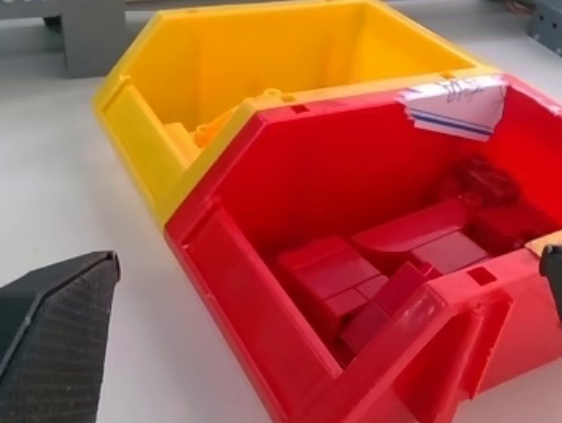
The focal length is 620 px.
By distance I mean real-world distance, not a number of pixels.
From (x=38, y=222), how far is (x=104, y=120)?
0.214ft

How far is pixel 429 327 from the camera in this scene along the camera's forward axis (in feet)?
0.55

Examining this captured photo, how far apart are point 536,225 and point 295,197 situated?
110 mm

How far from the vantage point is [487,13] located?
648mm

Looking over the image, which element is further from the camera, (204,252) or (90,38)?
(90,38)

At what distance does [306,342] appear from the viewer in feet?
0.64

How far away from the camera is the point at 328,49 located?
37.7 centimetres

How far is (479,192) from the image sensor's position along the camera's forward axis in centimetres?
29.5

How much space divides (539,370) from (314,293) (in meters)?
0.10

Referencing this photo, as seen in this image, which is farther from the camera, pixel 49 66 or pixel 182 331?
pixel 49 66

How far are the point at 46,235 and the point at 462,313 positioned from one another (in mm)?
199

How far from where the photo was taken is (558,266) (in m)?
0.10

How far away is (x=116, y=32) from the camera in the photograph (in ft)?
1.38

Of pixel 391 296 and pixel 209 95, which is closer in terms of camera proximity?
pixel 391 296

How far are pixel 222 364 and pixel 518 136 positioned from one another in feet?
0.57

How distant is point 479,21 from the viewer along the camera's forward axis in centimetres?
62.9

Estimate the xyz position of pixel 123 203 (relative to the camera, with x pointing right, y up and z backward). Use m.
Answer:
(-0.080, 0.004, -0.316)

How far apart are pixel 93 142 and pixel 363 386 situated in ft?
0.81

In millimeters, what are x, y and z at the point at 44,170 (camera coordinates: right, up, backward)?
(-127, 22, -334)

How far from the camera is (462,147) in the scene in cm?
30.0

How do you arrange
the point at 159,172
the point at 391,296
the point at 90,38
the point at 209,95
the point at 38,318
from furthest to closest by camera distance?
1. the point at 90,38
2. the point at 209,95
3. the point at 159,172
4. the point at 391,296
5. the point at 38,318

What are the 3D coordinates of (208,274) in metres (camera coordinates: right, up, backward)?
(-0.028, -0.024, -0.235)

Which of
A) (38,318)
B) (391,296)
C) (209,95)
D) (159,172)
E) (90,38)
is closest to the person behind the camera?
(38,318)
